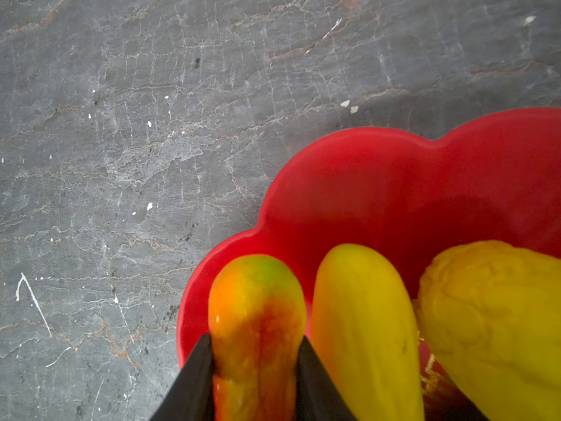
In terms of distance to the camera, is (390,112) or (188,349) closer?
(188,349)

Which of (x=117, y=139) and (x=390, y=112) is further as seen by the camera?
(x=117, y=139)

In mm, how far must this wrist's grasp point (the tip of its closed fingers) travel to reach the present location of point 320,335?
35

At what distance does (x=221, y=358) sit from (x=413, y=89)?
0.18 m

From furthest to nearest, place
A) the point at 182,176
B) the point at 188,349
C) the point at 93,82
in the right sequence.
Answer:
the point at 93,82 > the point at 182,176 > the point at 188,349

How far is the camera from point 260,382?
71 millimetres

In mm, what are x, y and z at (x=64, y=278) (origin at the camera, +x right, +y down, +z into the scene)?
(-194, 57, 193)

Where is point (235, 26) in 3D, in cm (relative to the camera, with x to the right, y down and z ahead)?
(-3.9, -14.3, 19.3)

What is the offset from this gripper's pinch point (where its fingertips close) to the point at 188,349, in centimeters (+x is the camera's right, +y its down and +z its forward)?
(-3.7, 1.7, 2.3)

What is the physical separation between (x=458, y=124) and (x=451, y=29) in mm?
60

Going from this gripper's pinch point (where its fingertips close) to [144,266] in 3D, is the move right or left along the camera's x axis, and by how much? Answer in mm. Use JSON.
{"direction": "left", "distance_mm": 100}

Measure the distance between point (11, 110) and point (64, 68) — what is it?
8.2 centimetres

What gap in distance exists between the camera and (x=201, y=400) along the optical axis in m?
0.07

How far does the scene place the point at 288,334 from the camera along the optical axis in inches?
3.04

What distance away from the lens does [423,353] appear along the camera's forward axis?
143 mm

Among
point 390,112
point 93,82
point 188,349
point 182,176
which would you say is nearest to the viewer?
point 188,349

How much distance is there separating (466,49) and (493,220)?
0.350 feet

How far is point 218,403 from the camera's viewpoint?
73 mm

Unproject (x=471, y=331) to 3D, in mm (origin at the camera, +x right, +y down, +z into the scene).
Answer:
(74, 44, 101)

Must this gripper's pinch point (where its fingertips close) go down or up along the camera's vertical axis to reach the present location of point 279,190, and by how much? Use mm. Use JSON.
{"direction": "up", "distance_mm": 59}

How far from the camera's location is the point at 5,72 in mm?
240

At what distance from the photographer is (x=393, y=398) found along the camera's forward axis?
0.10 m

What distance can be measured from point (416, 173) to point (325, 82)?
9.3cm

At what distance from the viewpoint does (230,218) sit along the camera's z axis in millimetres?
174

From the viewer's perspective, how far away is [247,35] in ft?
0.62

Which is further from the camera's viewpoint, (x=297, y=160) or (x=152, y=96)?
(x=152, y=96)

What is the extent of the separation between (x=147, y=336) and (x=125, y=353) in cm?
2.4
